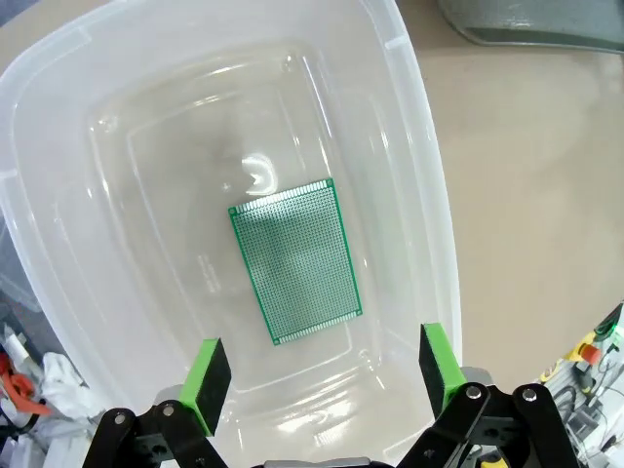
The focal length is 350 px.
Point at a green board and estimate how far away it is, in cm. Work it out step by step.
Pixel: (291, 236)
Edge pixels: (250, 277), (347, 248)
Size in pixels = √((347 - 250)² + (277 - 248)²) = 101 px
Physical size ≈ 7.9 cm
Distance = focal length · physical size / size in pixels = 350 · 7.9 / 101 = 27.4 cm
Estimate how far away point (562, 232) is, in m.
0.35
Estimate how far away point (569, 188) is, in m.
0.34
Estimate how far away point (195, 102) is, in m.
0.22
